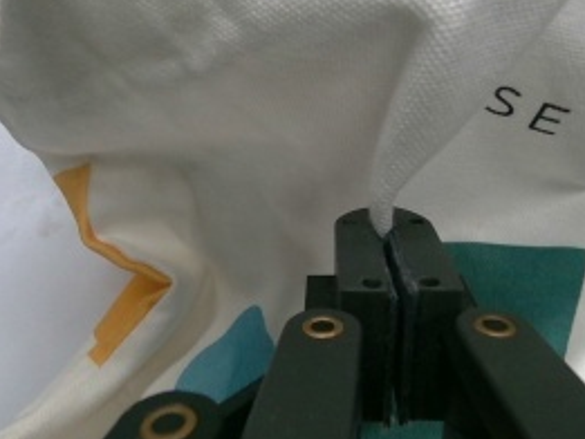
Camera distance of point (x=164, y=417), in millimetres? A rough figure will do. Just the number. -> 60
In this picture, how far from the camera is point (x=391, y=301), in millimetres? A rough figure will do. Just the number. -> 76
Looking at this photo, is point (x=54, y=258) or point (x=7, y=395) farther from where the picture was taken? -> point (x=54, y=258)
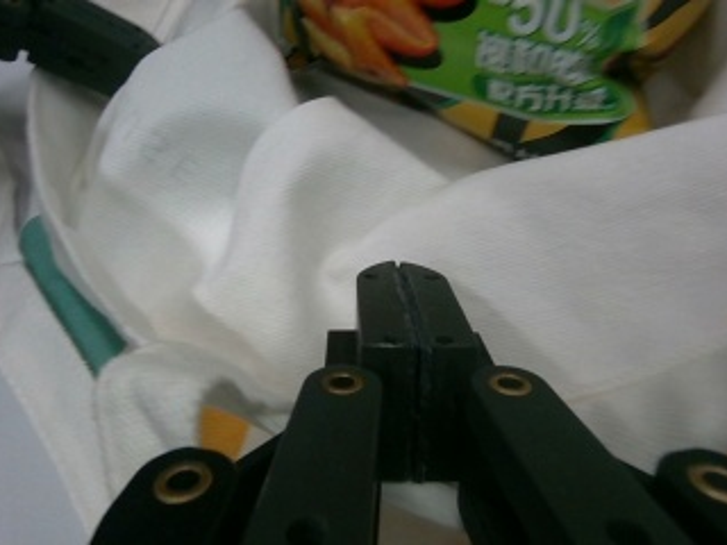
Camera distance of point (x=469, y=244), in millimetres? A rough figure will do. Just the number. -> 112
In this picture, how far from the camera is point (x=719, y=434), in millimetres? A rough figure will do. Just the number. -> 91
